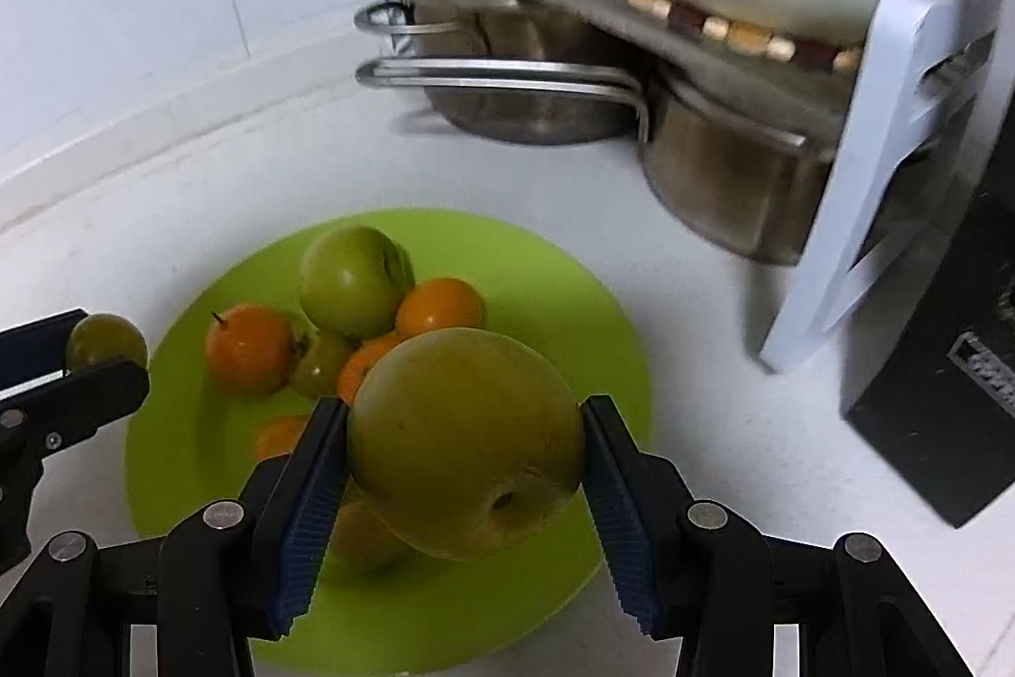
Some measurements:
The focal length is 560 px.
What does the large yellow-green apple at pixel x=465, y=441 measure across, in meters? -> 0.047 meters
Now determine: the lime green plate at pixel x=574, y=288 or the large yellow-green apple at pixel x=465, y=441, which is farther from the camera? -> the lime green plate
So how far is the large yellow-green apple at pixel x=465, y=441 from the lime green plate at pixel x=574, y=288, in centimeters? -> 15.5 centimeters
